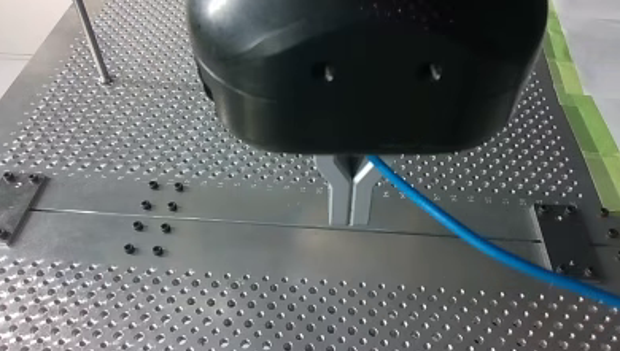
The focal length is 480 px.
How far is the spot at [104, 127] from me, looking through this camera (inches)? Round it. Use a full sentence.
From the lens, the spot at [104, 127] is about 25 in away.

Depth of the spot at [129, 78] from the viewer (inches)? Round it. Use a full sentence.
By my estimate, the spot at [129, 78] is 28 in from the camera.

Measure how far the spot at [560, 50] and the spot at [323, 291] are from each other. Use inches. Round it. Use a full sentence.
The spot at [323, 291] lies at a distance from the spot at [560, 50] of about 23 in.

